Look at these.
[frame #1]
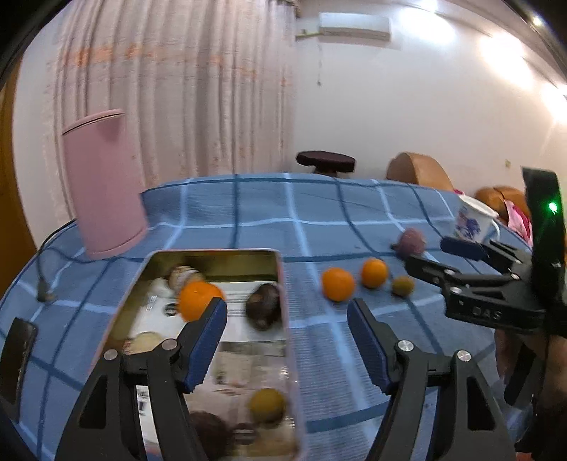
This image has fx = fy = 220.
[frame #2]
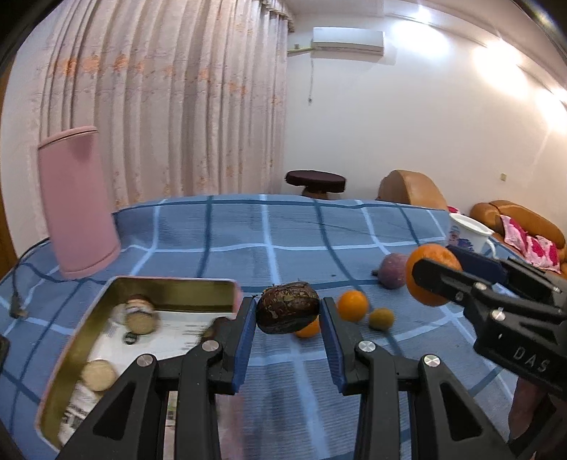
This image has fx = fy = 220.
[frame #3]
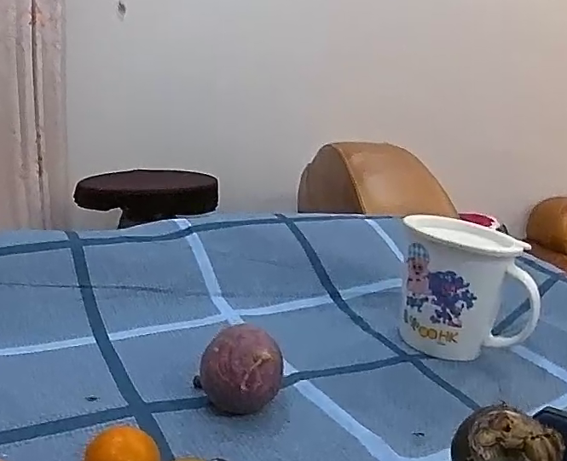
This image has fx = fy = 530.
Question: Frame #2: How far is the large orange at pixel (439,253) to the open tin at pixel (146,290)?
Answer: 27.4cm.

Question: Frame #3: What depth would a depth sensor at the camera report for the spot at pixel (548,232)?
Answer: 236.9cm.

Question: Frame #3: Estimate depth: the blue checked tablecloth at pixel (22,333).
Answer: 34.8cm.

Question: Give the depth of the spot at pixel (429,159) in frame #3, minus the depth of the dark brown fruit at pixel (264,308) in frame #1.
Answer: 247.6cm.

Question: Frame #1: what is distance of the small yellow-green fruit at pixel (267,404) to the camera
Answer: 12.3cm.

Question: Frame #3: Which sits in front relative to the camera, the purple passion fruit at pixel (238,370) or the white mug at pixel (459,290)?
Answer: The purple passion fruit.

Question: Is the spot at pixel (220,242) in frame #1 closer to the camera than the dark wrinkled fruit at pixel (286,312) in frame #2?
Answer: Nope.

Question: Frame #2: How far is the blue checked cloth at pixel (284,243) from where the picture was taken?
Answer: 38.0cm.

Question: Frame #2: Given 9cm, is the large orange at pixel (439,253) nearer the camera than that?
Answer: Nope.

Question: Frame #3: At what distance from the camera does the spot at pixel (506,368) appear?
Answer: 38.3cm.

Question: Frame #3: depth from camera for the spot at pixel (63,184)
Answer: 244.0cm.

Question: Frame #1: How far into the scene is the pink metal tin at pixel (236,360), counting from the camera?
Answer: 16.5cm.

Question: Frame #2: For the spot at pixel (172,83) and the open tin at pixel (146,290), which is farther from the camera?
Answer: The spot at pixel (172,83).

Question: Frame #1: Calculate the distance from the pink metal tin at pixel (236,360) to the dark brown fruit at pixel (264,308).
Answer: 5.3cm.

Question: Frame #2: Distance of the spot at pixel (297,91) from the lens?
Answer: 228.3cm.

